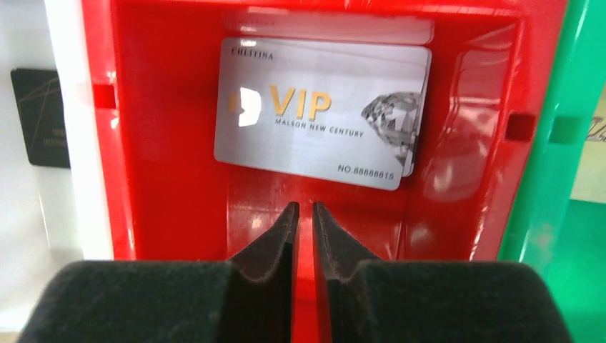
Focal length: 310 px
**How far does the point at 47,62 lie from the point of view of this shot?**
166 millimeters.

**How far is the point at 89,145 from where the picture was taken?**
93 millimeters.

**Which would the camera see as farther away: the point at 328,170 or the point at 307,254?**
The point at 307,254.

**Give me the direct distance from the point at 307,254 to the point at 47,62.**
178 millimeters.

